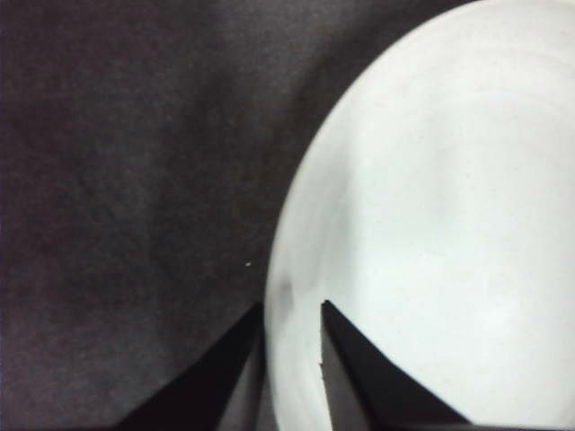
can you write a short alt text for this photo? a close-up from above of part of a plate on a dark surface, with blurry gripper tips at the bottom.
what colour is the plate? white
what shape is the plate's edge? curved, like part of a circle
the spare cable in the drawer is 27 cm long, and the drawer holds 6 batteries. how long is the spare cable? the spare cable is 27 cm long.
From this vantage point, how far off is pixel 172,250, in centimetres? approx. 13.1 centimeters
